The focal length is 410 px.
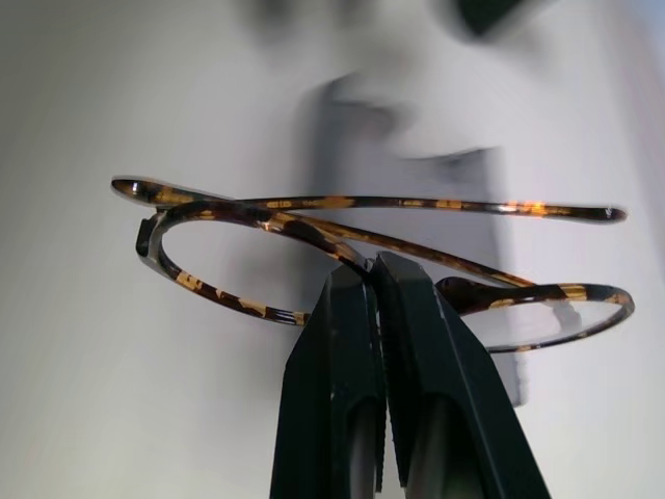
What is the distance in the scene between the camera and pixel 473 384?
6.2cm

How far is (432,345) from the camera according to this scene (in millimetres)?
64

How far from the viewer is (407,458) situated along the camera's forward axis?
0.07m

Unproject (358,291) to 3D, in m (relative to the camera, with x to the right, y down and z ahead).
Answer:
(0.006, 0.008, 0.077)

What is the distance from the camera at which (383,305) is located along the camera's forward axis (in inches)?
3.05

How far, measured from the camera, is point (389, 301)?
7.6cm

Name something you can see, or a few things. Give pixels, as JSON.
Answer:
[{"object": "glasses", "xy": [260, 224]}]

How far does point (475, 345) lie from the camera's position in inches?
2.71

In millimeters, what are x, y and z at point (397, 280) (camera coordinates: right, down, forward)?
(13, 6, 77)

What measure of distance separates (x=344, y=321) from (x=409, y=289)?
1.4 cm

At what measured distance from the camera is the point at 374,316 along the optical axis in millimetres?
75

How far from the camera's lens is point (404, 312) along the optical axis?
7.0 cm
